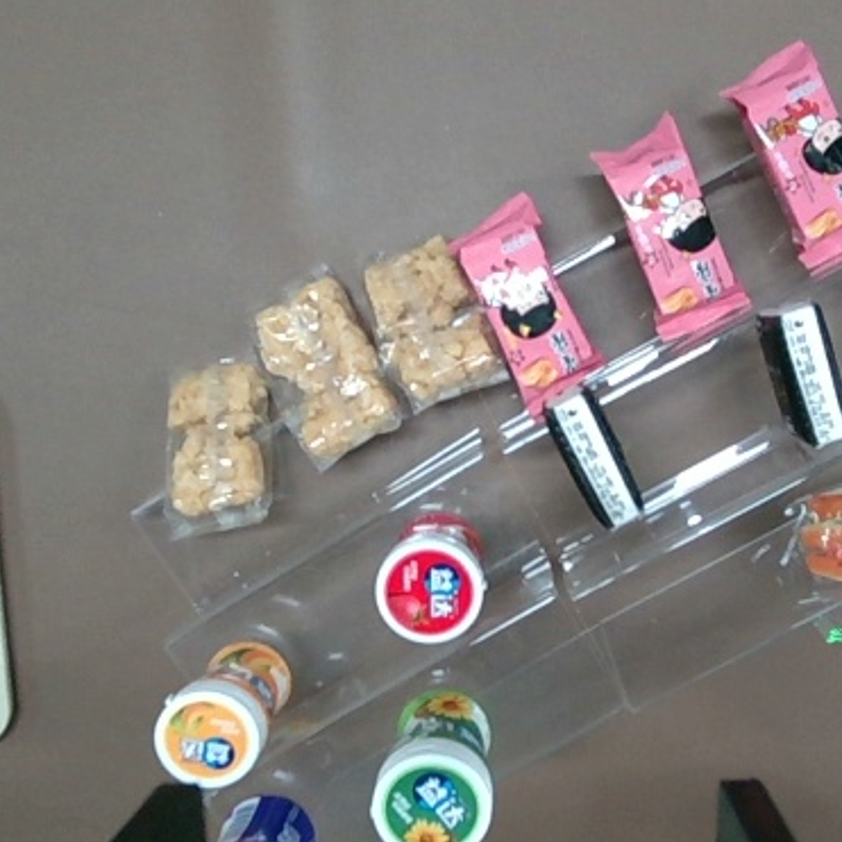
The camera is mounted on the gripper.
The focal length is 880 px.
**what correction lines the end effector up with the green gum at (430, 797)? horizontal and vertical
I need it in metres.**
0.035 metres to the left, 0.116 metres down

